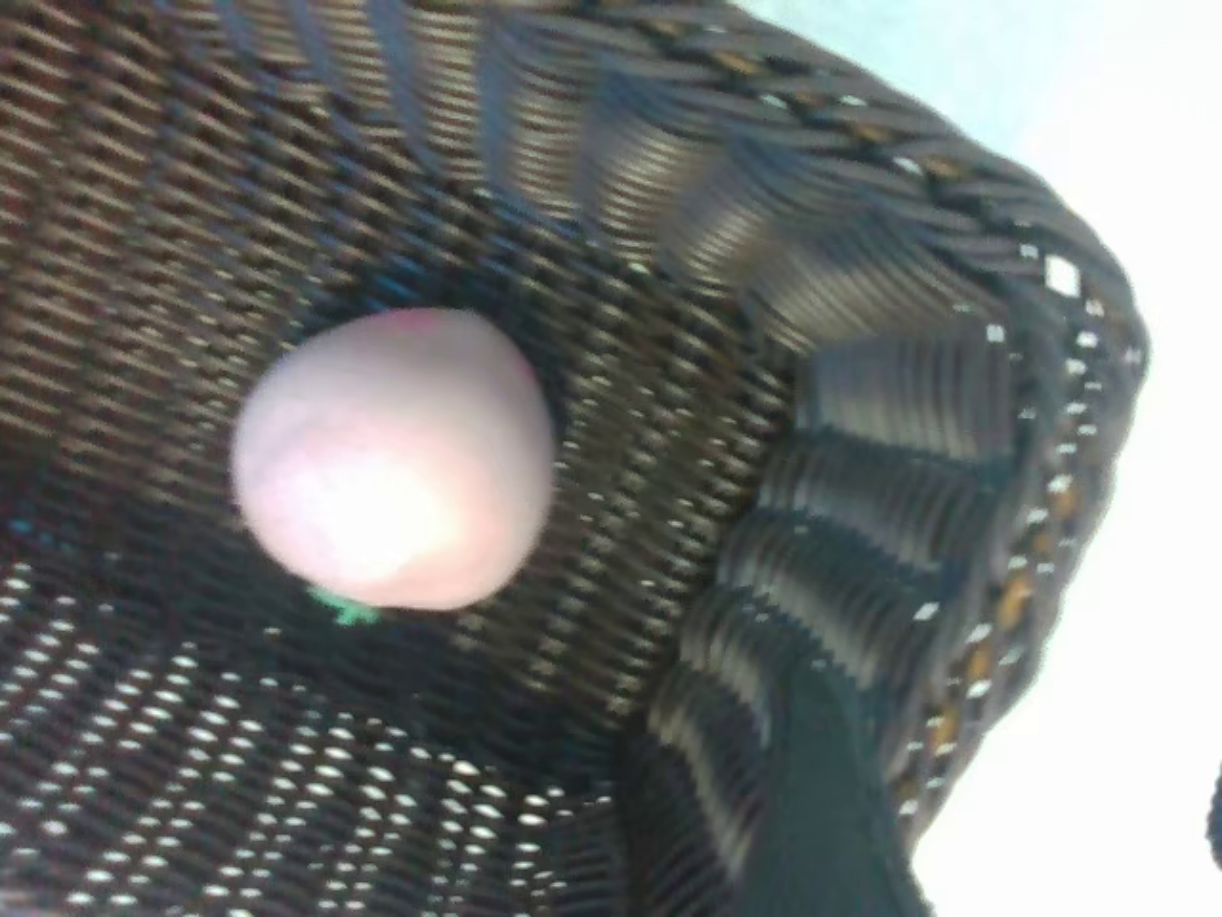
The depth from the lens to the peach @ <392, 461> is 18.9 cm.
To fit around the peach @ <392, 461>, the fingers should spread 6.6 cm.
